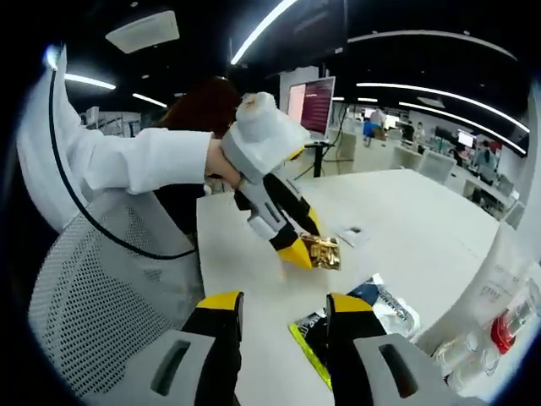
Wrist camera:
how far the point at (387, 304) from the point at (243, 189)
I need it in meters.
Answer: 0.242
how far the point at (319, 167) from the point at (404, 229)
I need it in meters.
Answer: 0.542
how far the point at (416, 116) from the point at (137, 151)
I need it in meters.
Answer: 5.817
Is the point at (404, 229) or the point at (416, 116) the nearer one?
Answer: point at (404, 229)
What depth would a depth sensor at the camera report for the point at (387, 304) (meters)?
Answer: 0.194
